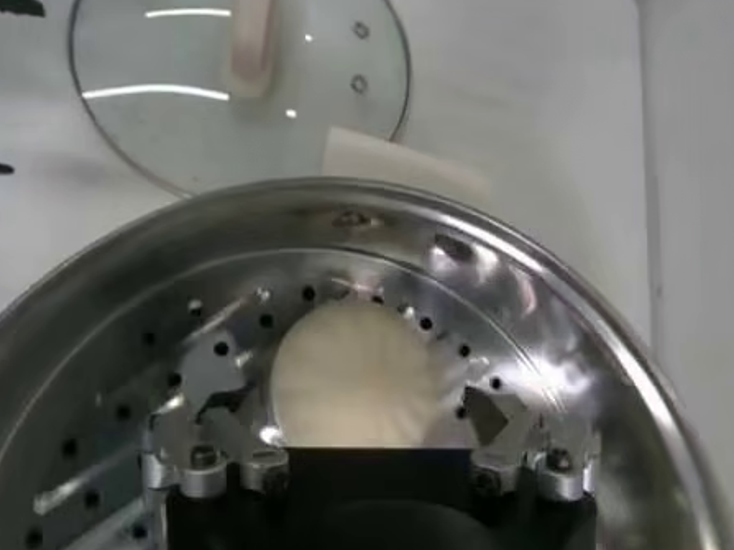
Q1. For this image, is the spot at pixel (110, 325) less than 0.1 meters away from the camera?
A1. No.

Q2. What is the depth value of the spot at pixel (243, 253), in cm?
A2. 24.0 centimeters.

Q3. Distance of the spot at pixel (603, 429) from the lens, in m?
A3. 0.237 meters.

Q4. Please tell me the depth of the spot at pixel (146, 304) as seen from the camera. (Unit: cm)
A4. 23.0 centimeters.

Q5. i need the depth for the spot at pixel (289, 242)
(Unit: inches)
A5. 9.4 inches.

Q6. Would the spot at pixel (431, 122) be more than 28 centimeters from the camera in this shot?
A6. Yes.

